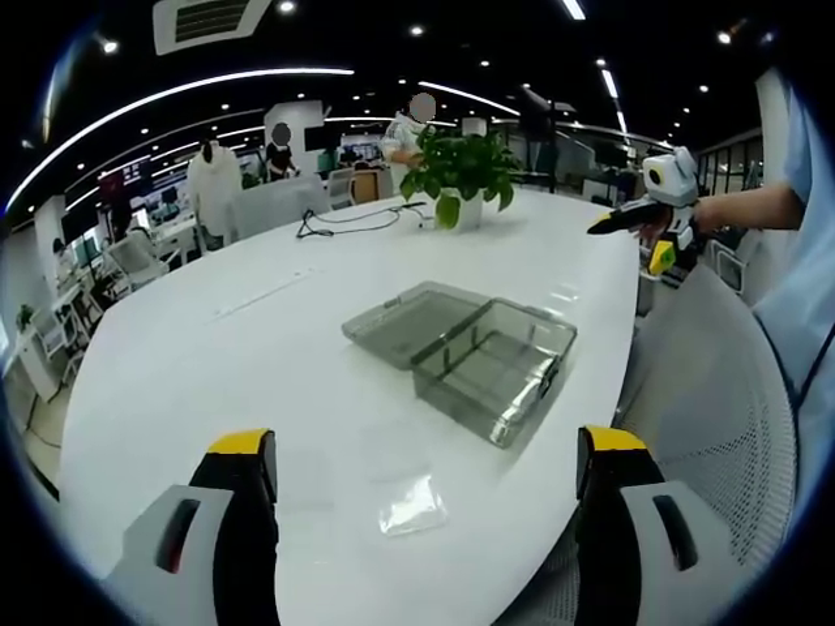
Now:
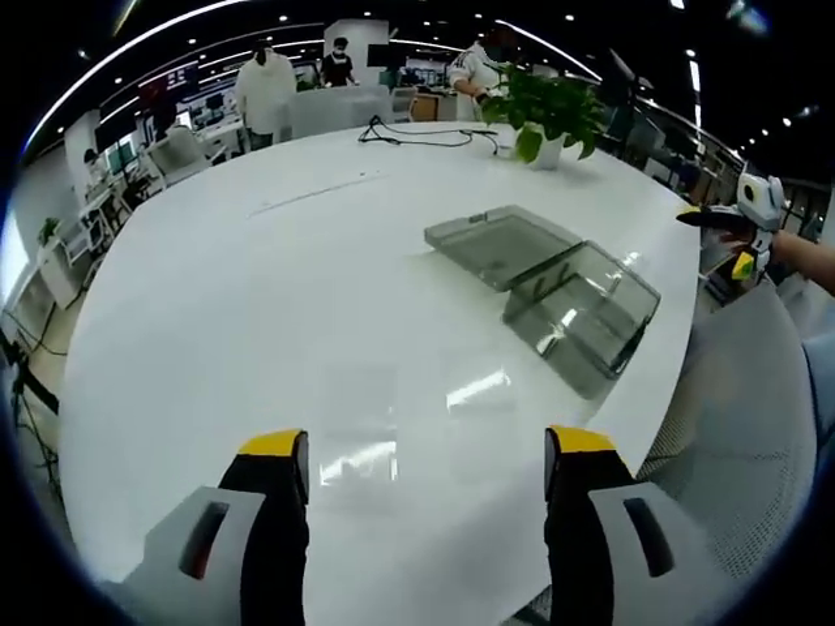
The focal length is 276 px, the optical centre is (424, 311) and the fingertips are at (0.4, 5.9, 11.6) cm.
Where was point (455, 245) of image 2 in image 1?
[370, 335]
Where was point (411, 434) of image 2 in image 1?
[343, 506]
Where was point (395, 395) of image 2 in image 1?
[327, 476]
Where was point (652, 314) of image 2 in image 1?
[567, 350]
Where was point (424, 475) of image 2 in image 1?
[357, 538]
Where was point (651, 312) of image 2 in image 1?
[565, 348]
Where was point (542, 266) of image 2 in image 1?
[445, 338]
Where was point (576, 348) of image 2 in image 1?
[489, 404]
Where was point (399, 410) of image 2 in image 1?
[330, 486]
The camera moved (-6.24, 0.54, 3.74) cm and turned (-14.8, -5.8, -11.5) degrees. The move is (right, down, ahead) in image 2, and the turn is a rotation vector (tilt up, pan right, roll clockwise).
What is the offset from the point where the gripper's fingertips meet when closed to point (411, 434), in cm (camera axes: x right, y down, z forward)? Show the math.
In image 1: (343, 506)
Lens distortion: too large to triangulate
Estimated depth ~ 17.4 cm
Right of the camera ~ -0.8 cm
Down from the camera ~ 8.4 cm
Offset = (right, down, depth) - fingertips = (-0.8, 8.4, 17.4) - (0.4, 5.9, 11.6) = (-1.2, 2.5, 5.8) cm
Would closing now pinch that exact spot? no
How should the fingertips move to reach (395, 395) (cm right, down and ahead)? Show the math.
In image 1: (327, 476)
Lens distortion: too large to triangulate
Estimated depth ~ 19.4 cm
Right of the camera ~ -2.0 cm
Down from the camera ~ 6.1 cm
Offset = (right, down, depth) - fingertips = (-2.0, 6.1, 19.4) - (0.4, 5.9, 11.6) = (-2.4, 0.2, 7.8) cm
Would closing now pinch that exact spot? no
